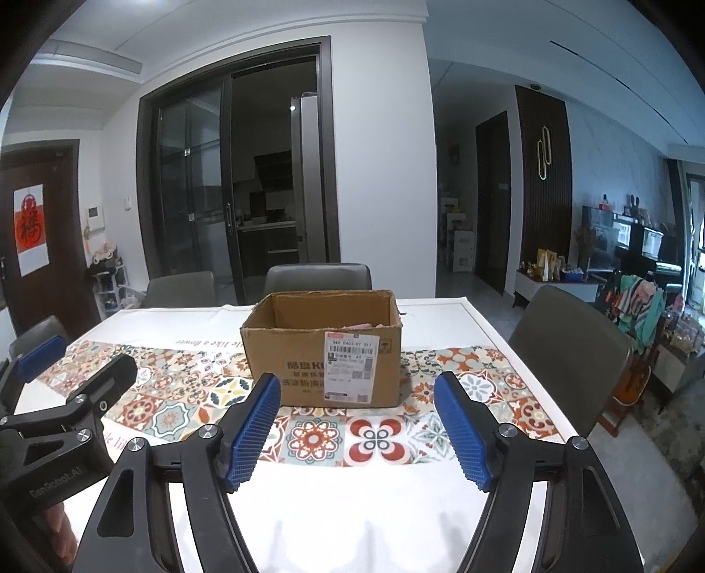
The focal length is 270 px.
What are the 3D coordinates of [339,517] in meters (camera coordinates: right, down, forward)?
(-0.019, 0.241, 0.238)

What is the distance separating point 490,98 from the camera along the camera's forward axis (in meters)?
2.108

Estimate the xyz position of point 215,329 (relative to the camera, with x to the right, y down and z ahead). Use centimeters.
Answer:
(-40.1, 7.3, 70.0)

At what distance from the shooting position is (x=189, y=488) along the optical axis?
0.050 m

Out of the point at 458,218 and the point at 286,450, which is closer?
the point at 286,450

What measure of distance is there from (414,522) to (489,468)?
25.4 cm

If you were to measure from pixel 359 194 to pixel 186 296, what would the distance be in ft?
3.479

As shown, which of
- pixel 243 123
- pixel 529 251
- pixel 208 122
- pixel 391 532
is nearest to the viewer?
pixel 391 532

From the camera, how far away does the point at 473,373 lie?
475 millimetres

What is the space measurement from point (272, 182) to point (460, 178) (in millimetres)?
2724

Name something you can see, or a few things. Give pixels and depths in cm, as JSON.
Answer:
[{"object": "tablecloth", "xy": [365, 507], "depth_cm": 24.9}]

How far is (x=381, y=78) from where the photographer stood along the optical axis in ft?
3.862

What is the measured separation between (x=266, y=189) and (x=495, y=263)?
318.7 cm

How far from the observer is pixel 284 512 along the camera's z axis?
24.0cm

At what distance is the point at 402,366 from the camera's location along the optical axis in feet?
1.686

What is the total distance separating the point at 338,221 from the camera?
5.025 feet

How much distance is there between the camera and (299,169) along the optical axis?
1.641m

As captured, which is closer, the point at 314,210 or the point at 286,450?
the point at 286,450
